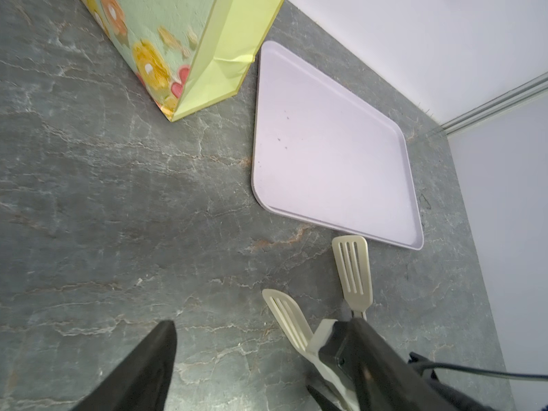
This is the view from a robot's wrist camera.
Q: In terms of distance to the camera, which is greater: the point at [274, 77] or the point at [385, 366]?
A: The point at [274, 77].
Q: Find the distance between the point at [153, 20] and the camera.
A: About 6.7in.
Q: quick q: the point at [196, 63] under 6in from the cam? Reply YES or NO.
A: NO.
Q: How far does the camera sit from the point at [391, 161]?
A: About 19.8in.
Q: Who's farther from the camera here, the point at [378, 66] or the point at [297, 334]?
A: The point at [378, 66].
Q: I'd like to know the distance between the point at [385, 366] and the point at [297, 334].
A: About 7.9in.
